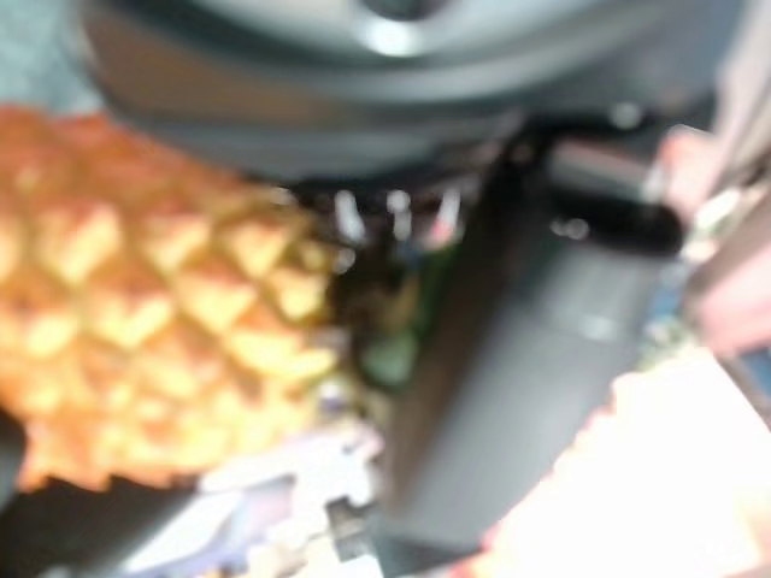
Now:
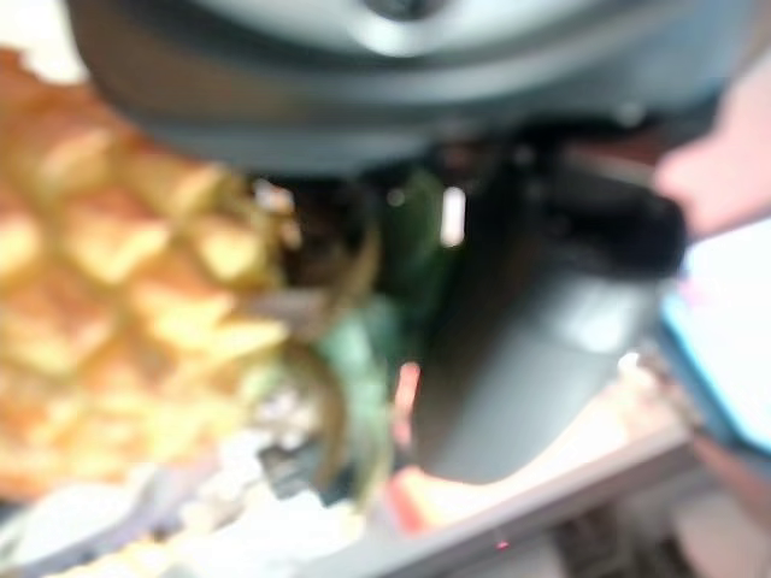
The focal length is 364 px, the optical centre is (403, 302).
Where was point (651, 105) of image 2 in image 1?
on the gripper
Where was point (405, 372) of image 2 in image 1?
[578, 440]
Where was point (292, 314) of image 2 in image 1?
moved
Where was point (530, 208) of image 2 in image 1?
on the gripper
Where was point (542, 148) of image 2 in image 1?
on the gripper
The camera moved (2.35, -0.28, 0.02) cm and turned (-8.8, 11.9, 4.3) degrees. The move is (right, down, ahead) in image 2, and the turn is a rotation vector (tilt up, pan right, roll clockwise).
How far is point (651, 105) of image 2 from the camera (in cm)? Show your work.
In image 1: it moves with the camera, so can't triangulate
Depth by eye ≈ 4.9 cm
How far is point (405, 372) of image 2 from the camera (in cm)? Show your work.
In image 1: (578, 440)
Lens distortion: small
Without the rotation = (578, 440) rotated by (8.8, -11.9, -4.3) degrees = (494, 362)
Parallax in x = 494 - 405 = 89 px
Pixels from centre = 494 - 403 = 91 px
Depth = (focal length * move right - pixels from centre * move ahead) / parallax = (364 * 2.35 - 91 * 0.02) / 89 = (855.4 - 1.82) / 89 = 853.58 / 89 = 9.6 cm
